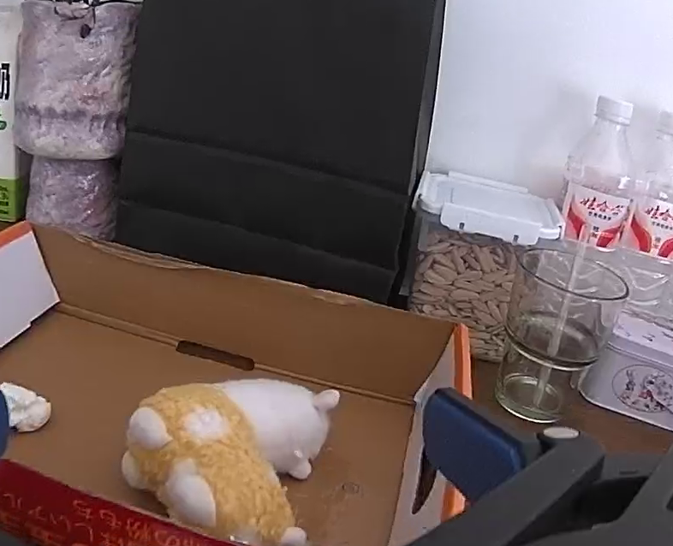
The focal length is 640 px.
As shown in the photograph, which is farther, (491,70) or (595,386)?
(491,70)

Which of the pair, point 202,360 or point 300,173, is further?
point 300,173

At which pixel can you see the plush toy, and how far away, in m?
(225,444), 0.293 m

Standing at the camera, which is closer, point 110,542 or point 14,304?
point 110,542

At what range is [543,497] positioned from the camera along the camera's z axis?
0.252 ft

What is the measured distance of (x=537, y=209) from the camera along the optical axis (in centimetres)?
52.2

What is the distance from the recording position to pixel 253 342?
454mm

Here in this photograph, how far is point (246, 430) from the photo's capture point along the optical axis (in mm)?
313

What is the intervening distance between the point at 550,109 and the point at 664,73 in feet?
0.391

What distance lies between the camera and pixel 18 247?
0.433 meters

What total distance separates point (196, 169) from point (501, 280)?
0.889 feet

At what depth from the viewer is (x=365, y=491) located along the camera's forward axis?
360mm

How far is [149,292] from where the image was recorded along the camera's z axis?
454 millimetres

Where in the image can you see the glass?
(557, 334)

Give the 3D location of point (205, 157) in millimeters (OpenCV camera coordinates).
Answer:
(-110, -98, 526)

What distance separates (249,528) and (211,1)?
0.407 meters

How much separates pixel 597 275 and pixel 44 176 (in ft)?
1.693

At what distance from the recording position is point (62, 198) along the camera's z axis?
0.578 metres

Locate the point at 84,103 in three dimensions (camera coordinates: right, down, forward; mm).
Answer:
(-225, -154, 529)
